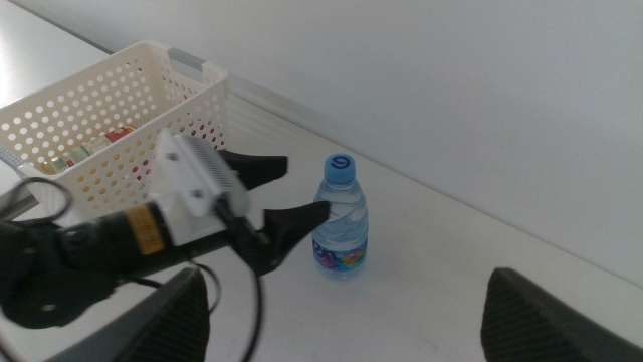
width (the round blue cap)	3.0 cm.
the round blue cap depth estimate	44.9 cm.
